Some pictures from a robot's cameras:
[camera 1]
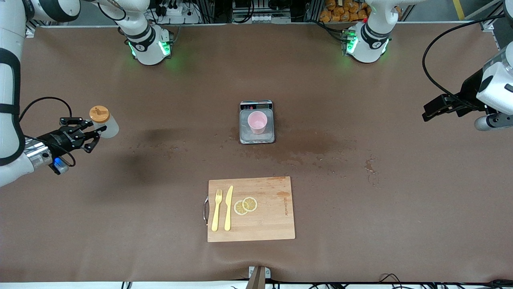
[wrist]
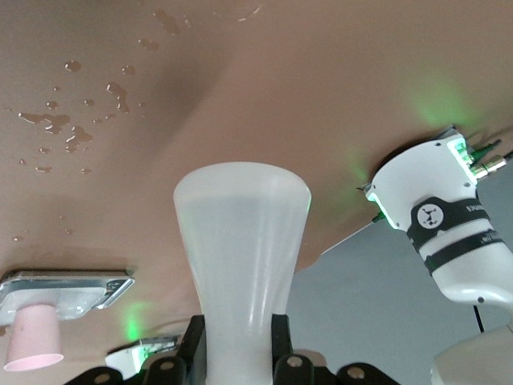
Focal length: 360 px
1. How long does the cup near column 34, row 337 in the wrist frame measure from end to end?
About 96 millimeters, I think.
